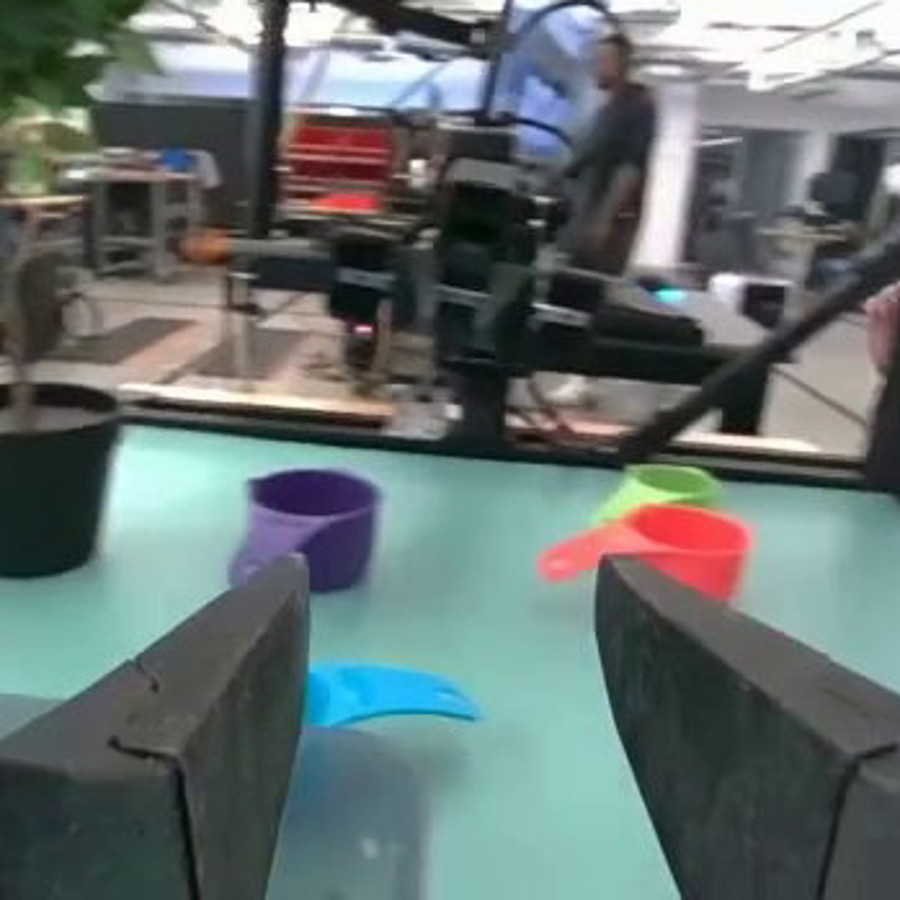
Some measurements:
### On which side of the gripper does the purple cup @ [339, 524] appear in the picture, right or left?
left

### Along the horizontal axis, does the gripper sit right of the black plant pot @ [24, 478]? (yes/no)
yes

